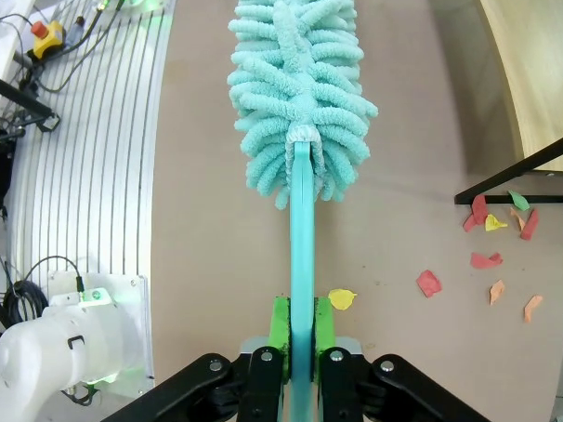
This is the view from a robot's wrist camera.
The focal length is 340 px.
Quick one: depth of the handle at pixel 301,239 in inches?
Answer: 4.9 inches, roughly.
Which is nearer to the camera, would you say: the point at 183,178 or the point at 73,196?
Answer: The point at 183,178 is nearer.
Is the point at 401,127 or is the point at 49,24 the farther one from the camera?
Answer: The point at 49,24 is the farther one.
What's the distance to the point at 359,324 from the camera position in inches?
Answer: It's about 15.0 inches away.
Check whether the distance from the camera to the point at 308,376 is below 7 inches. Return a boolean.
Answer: True
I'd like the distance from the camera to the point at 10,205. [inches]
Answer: Roughly 24.5 inches.
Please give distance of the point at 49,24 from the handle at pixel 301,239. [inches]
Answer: I get 36.5 inches.
